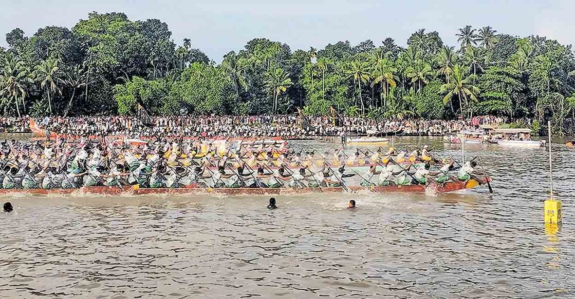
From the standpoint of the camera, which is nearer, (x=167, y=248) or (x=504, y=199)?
(x=167, y=248)

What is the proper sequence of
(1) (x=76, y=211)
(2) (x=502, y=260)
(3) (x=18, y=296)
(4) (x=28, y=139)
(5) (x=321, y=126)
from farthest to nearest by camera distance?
(5) (x=321, y=126)
(4) (x=28, y=139)
(1) (x=76, y=211)
(2) (x=502, y=260)
(3) (x=18, y=296)

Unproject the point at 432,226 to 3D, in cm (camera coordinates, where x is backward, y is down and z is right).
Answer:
(-1998, 238, 446)

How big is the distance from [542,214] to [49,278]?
15756mm

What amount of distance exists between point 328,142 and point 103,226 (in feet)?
132

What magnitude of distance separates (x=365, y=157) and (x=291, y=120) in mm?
40221

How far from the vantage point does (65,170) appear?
26.8m

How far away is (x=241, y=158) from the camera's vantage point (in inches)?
1278

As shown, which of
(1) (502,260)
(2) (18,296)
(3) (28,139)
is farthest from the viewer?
(3) (28,139)

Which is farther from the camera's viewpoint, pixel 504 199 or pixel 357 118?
pixel 357 118

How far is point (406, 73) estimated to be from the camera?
79750 millimetres

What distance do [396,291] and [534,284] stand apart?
9.99ft

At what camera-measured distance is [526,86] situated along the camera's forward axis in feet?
254

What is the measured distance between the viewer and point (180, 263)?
52.7 ft

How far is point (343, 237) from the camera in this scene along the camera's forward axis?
18.6m

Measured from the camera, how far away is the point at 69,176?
25188mm

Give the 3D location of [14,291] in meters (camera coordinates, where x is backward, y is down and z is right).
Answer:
(-13.87, 3.02, -5.82)

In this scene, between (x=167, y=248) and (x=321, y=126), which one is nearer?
(x=167, y=248)

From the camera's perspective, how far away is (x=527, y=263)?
15.6 meters

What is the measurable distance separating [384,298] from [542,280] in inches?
148

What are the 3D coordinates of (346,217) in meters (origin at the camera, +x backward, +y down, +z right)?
(-21.28, 2.23, 1.91)

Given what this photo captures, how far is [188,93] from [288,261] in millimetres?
60481

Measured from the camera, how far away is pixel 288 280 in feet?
48.3
